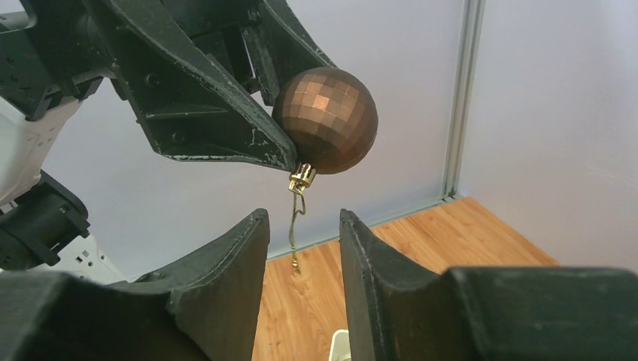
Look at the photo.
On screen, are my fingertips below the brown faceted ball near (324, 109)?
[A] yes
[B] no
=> [A]
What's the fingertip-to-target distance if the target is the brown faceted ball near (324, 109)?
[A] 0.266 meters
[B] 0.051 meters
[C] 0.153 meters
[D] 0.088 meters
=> [B]
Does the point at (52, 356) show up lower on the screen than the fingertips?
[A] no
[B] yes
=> [B]
